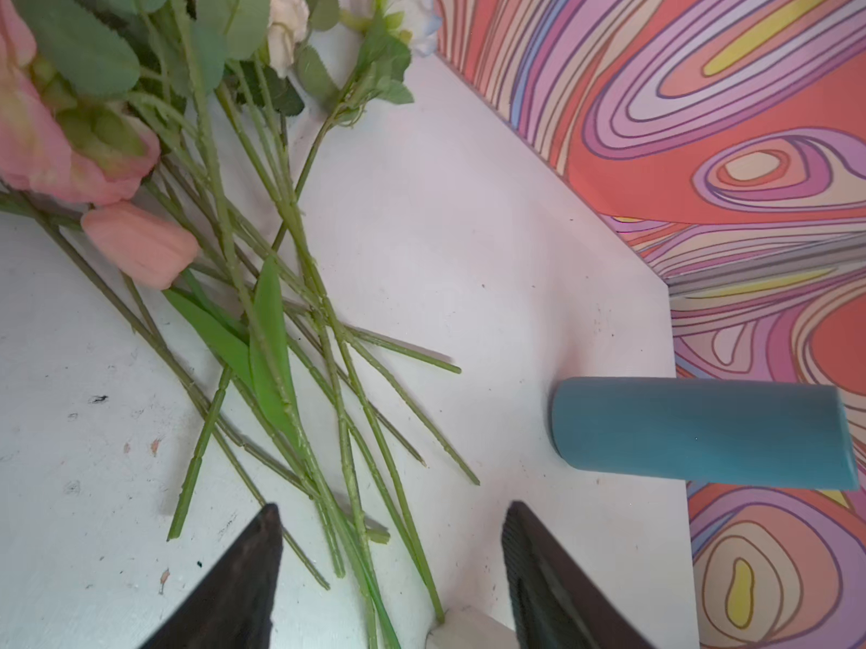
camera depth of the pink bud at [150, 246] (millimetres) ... 172
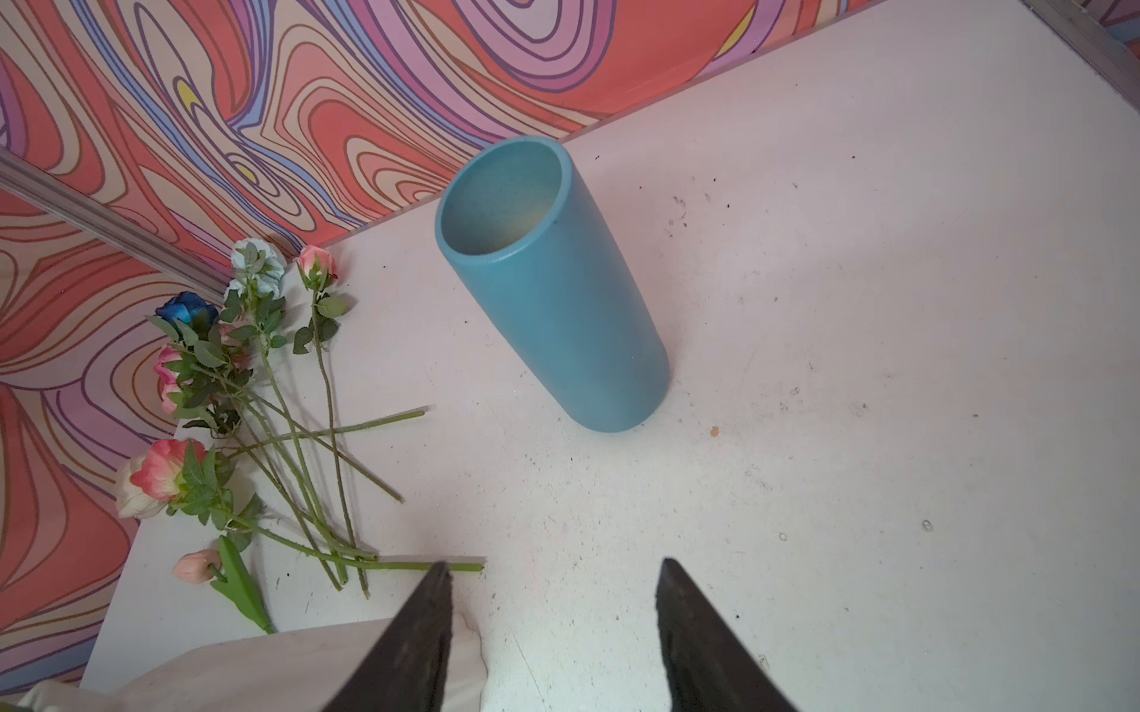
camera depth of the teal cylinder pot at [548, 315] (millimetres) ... 201
